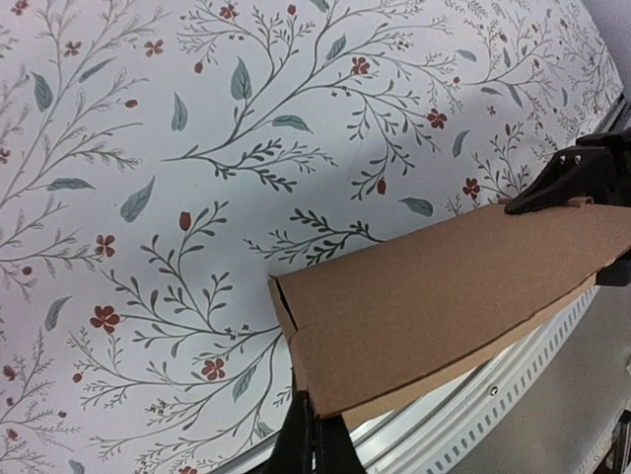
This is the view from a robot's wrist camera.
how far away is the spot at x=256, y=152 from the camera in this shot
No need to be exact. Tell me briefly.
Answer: Somewhere near 21 centimeters.
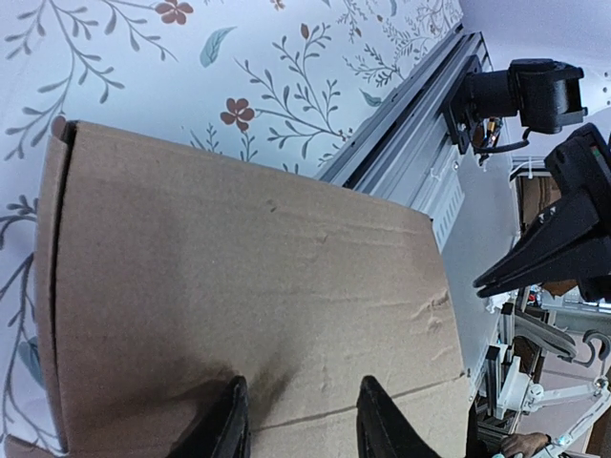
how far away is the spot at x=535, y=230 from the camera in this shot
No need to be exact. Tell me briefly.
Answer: Somewhere near 15 centimeters.
